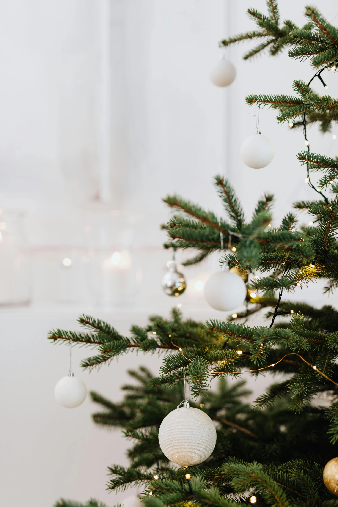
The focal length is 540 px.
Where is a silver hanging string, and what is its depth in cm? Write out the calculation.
Pixel: (70, 368)
Edges: (70, 339), (71, 376)
Size in pixels = √((71 - 70)² + (376 - 339)²) = 37 px
Real size ≈ 5.5 cm
Depth = focal length × real size / size in pixels = 540 × 5.5 / 37 = 80.3 cm
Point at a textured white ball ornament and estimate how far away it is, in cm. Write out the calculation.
Pixel: (187, 436)
Edges: (184, 408), (189, 466)
Size in pixels = √((189 - 184)² + (466 - 408)²) = 58 px
Real size ≈ 7.1 cm
Depth = focal length × real size / size in pixels = 540 × 7.1 / 58 = 66.1 cm
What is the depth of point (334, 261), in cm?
70.3
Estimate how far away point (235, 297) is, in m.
0.671
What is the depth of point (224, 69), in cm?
87.8
